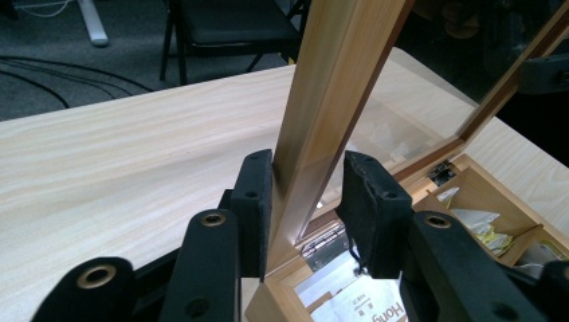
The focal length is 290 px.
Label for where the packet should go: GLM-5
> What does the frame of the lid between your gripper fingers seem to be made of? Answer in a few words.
Varnished wood
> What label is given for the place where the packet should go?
The packet should go to the place labelled GLM-5.
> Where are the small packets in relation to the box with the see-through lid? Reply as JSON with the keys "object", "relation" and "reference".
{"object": "small packets", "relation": "in", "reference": "box with the see-through lid"}
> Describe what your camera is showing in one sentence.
Two black gripper fingers are on either side of the wooden frame of an open, clear-paned box lid, with the box sitting on a pale wood-look table and a dark chair behind it.
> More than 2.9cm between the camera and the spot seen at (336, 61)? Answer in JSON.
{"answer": true}
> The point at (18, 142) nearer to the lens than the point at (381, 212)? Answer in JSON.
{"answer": false}
